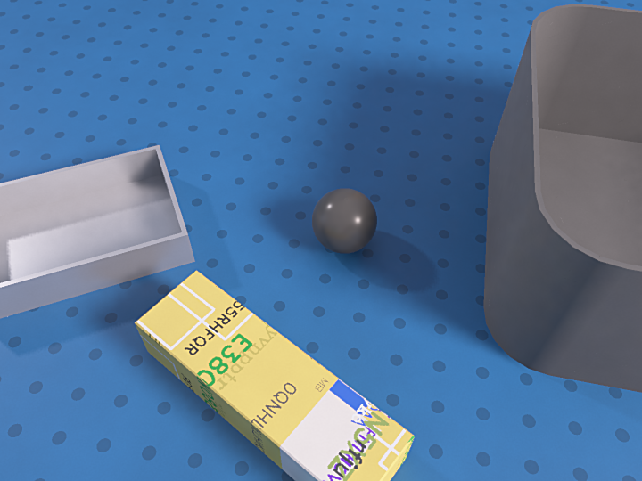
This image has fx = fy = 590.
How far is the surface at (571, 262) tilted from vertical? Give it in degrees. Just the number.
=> 0
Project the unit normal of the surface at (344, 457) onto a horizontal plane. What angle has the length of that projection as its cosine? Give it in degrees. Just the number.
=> 90
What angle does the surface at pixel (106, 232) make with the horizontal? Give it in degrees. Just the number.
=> 0
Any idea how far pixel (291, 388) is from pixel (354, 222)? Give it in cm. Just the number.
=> 10.7
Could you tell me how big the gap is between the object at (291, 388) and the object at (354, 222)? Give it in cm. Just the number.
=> 6.8
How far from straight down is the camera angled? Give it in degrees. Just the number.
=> 38
